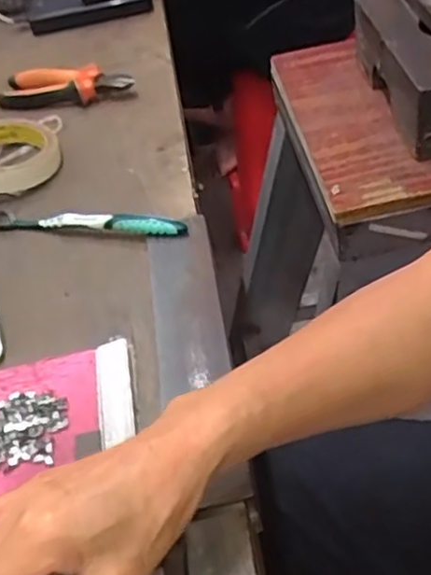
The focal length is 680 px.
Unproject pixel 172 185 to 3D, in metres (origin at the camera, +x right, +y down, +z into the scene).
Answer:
(-0.038, -0.092, 0.608)

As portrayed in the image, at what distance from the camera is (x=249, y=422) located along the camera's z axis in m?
0.354

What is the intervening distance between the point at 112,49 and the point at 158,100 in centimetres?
13.3

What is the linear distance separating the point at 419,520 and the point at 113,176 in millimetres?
390

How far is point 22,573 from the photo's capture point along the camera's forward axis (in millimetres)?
316

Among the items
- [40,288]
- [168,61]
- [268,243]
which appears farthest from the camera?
[268,243]

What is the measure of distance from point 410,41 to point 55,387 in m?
0.460

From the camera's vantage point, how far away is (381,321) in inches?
15.03

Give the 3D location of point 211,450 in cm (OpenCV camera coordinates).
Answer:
(-0.1, 7.9, 34.3)

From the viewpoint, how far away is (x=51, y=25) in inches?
33.53

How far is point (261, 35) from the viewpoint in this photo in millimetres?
1127

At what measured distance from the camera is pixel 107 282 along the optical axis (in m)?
0.541

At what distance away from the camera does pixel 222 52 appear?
43.45 inches

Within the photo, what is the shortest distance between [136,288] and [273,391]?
0.647 ft

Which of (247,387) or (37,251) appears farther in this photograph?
(37,251)

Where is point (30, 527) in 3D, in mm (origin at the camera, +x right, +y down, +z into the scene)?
(-81, 105, 316)

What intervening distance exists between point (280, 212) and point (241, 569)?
629 mm

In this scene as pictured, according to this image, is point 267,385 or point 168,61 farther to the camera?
point 168,61

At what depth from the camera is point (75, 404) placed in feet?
1.487

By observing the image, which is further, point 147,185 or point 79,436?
point 147,185

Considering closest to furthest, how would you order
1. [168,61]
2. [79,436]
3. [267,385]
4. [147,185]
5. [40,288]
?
[267,385] → [79,436] → [40,288] → [147,185] → [168,61]

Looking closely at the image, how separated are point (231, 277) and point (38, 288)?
3.236 ft

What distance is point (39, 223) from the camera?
59.1 centimetres
